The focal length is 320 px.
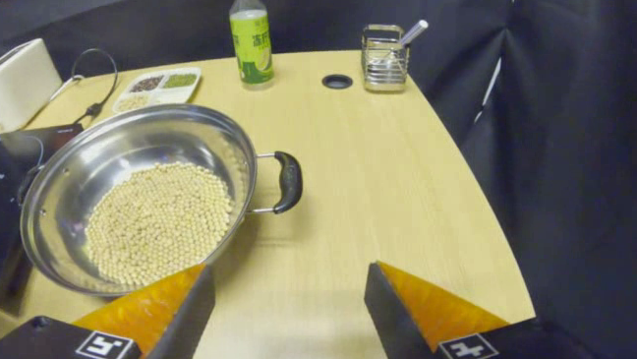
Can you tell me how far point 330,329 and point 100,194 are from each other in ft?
1.097

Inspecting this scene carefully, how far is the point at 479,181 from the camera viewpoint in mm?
1032

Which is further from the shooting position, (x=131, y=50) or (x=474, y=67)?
(x=474, y=67)

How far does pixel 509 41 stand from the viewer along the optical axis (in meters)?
0.714

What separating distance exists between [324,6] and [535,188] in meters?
0.791

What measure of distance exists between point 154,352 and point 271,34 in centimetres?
79.0

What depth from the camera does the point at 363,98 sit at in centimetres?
51.5

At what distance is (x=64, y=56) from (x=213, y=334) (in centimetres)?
91.5

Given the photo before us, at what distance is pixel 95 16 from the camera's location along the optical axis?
1.835 feet

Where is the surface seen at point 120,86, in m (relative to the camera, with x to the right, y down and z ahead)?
(-0.441, -0.229, 0.576)

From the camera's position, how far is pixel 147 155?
382mm

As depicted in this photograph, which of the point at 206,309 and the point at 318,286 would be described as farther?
the point at 318,286

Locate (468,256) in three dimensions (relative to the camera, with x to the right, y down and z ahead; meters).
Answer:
(0.155, 0.092, 0.292)

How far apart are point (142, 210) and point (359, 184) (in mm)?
268

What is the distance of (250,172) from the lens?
30.1 centimetres

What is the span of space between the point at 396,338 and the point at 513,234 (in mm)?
957

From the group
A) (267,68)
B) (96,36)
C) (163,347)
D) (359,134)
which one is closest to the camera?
(163,347)

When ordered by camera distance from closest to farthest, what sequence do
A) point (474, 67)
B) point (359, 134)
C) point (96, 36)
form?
point (359, 134) → point (96, 36) → point (474, 67)

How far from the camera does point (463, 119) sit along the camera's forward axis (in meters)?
0.986

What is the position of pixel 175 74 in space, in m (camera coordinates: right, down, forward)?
(-0.296, -0.245, 0.574)

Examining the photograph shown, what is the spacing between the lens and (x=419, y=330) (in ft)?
0.302

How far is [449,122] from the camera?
991mm

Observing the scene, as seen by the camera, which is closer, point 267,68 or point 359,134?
point 359,134
